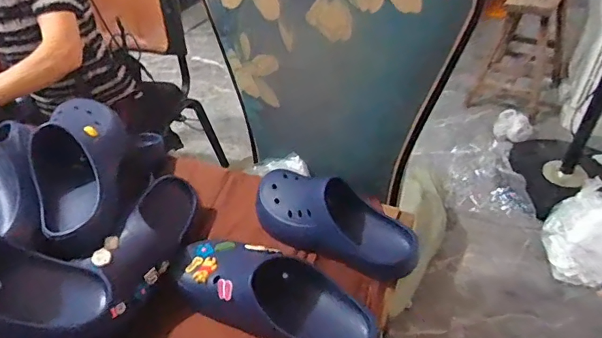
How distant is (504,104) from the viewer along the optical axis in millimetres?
1764

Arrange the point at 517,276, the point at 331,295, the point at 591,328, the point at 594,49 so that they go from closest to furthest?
1. the point at 331,295
2. the point at 591,328
3. the point at 517,276
4. the point at 594,49

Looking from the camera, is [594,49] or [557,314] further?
[594,49]

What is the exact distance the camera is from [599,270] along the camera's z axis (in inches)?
45.73

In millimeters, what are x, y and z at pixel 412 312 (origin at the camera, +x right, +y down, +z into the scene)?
(311, 402, 1228)

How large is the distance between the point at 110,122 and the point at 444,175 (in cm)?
111.7

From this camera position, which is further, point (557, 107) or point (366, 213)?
point (557, 107)

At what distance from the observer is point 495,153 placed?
148.9 cm

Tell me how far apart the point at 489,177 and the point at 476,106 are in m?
0.40

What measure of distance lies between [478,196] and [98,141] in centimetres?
118.6

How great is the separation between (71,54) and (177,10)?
1.590 ft

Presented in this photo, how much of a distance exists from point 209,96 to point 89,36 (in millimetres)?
819

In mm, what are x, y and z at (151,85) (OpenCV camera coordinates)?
(-464, -256, 1346)

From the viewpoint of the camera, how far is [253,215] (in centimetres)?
74.6

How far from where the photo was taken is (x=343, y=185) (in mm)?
670

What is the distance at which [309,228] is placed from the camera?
2.159 ft

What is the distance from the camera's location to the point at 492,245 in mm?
1327

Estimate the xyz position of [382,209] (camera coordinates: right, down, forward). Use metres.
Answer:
(0.134, 0.068, 0.733)

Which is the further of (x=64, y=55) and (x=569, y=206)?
(x=569, y=206)

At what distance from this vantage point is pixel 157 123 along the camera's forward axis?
50.87 inches

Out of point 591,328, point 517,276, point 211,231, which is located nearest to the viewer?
point 211,231

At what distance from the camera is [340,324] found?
55.6cm

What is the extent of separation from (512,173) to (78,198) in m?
1.28
